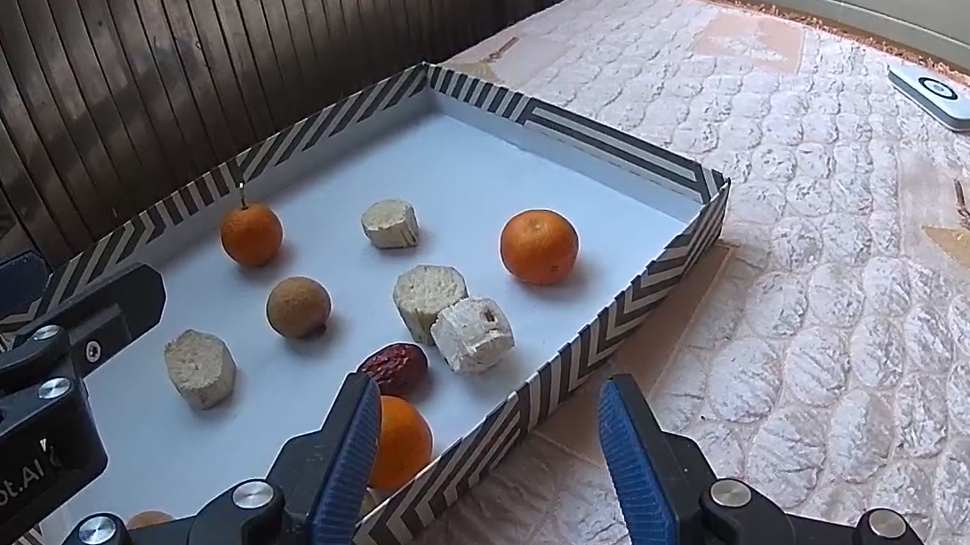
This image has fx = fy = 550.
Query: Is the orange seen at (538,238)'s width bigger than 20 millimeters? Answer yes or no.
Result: Yes
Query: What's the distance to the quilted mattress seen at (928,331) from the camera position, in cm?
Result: Somewhere near 19.4 centimeters.
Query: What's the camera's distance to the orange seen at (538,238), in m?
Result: Looks like 0.228 meters.
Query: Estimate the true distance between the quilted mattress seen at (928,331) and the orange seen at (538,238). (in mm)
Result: I get 197 millimeters.
